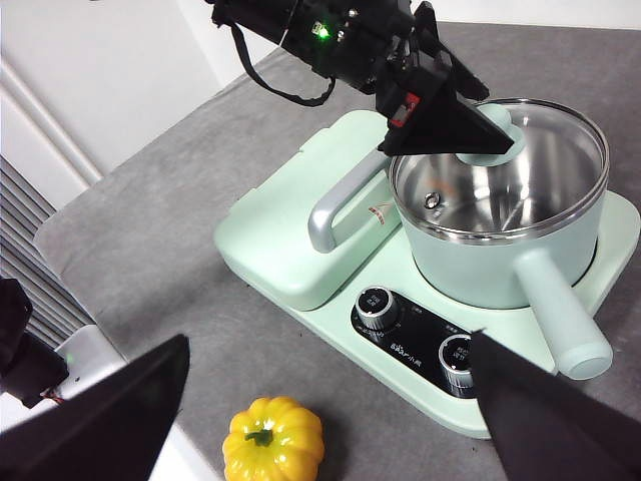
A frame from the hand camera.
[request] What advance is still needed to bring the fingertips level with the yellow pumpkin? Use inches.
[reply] 6.7 inches forward.
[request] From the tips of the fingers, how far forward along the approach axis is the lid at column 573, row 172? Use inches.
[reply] 8.9 inches or so.
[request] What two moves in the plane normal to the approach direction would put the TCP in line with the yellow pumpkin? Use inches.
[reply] 1.7 inches left and 8.1 inches down.
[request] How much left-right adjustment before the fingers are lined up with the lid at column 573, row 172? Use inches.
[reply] 7.1 inches right or so.
